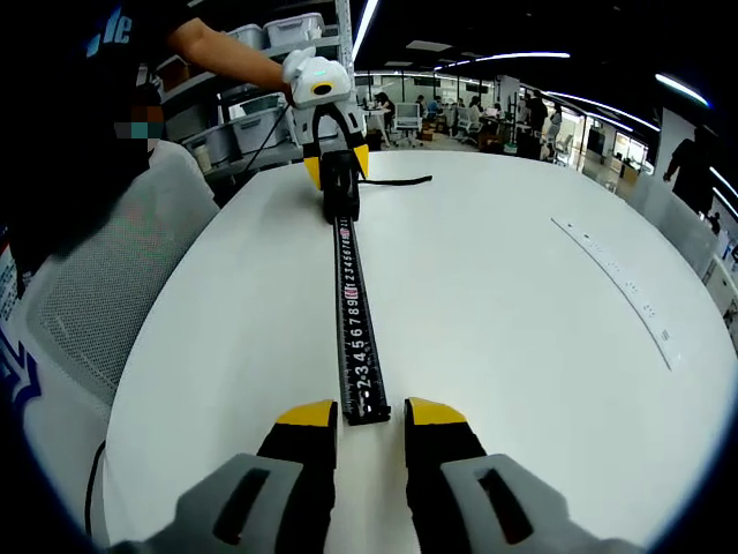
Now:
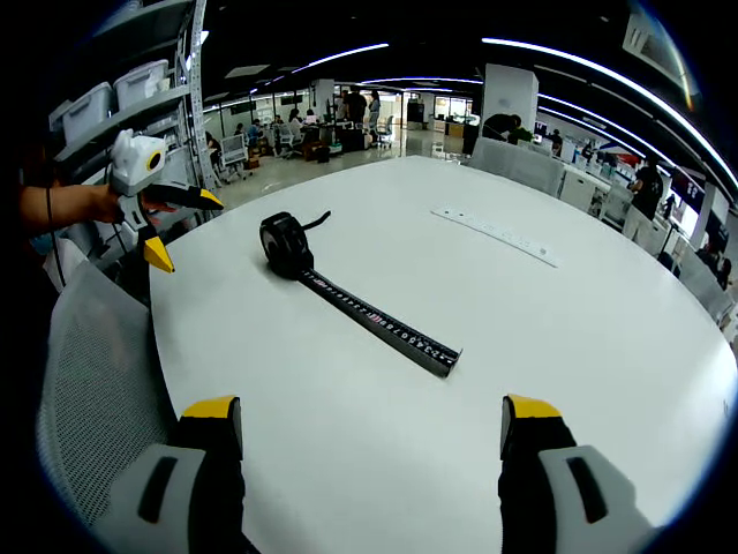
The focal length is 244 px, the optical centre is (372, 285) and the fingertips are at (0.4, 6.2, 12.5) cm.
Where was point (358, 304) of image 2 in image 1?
[353, 269]
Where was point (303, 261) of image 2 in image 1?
[344, 206]
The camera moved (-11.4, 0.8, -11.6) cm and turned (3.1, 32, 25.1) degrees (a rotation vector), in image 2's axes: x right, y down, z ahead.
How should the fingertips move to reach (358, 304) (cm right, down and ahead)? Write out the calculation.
In image 1: (353, 269)
Lens distortion: small
Without the rotation = (353, 269) rotated by (-3.1, -32, -25.1) degrees = (194, 327)
Disparity in x = 194 - 358 = -164 px
Pixels from centre = 194 - 372 = -178 px
Depth = (focal length * move right - pixels from centre * move ahead) / disparity = (244 * (-11.4) - (-178) * (-11.6)) / (-164) = (-2781.6 - 2064.8) / (-164) = -4846.4 / (-164) = 29.6 cm
Right of the camera = (x - centre x) * depth / focal length = (358 - 372) * 29.6 / 244 = -1.7 cm
Down from the camera = (y - centre y) * depth / focal length = (304 - 285) * 29.6 / 244 = 2.3 cm
Offset = (right, down, depth) - fingertips = (-1.7, 2.3, 29.6) - (0.4, 6.2, 12.5) = (-2.1, -3.9, 17.1) cm
Would closing now pinch that exact spot? no
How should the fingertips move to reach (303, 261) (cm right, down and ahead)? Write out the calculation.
In image 1: (344, 206)
Lens distortion: small
Without the rotation = (344, 206) rotated by (-3.1, -32, -25.1) degrees = (142, 259)
Disparity in x = 142 - 303 = -161 px
Pixels from centre = 142 - 372 = -230 px
Depth = (focal length * move right - pixels from centre * move ahead) / disparity = (244 * (-11.4) - (-230) * (-11.6)) / (-161) = (-2781.6 - 2668) / (-161) = -5449.6 / (-161) = 33.8 cm
Right of the camera ≈ -9.9 cm
Down from the camera ≈ -3.4 cm
Offset = (right, down, depth) - fingertips = (-9.9, -3.4, 33.8) - (0.4, 6.2, 12.5) = (-10.3, -9.6, 21.3) cm
Would closing now pinch that exact spot? no
